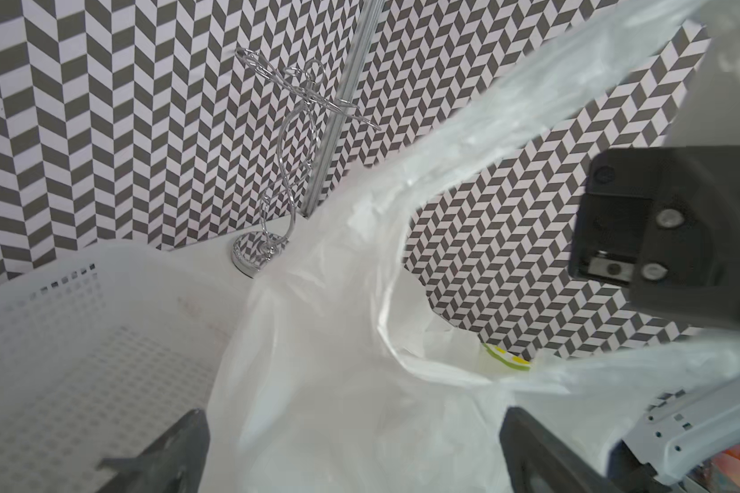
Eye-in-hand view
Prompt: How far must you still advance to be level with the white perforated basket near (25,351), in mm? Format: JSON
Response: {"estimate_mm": 177}

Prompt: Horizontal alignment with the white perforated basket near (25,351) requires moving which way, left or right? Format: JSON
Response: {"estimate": "left"}

